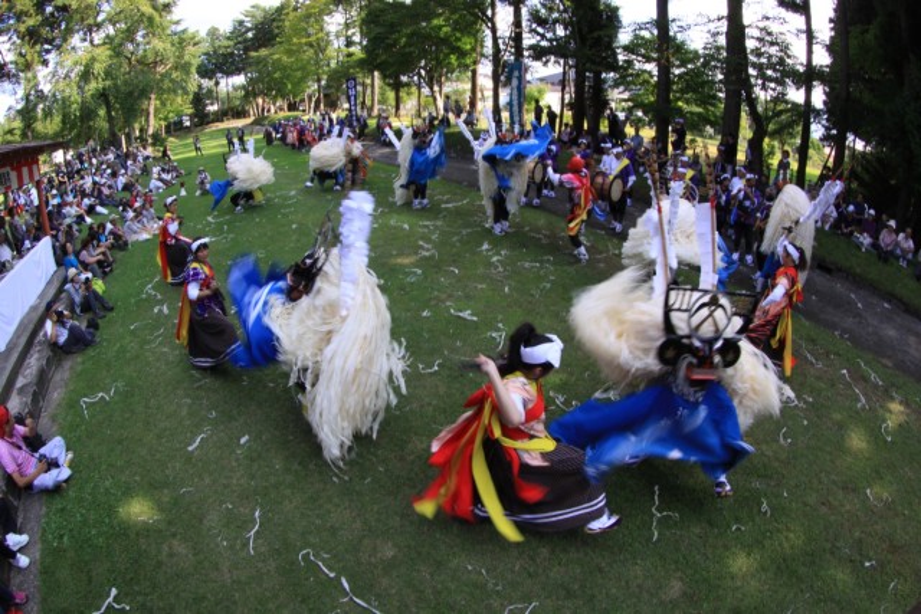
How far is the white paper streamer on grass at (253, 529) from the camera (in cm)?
473.0
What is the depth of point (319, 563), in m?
4.459
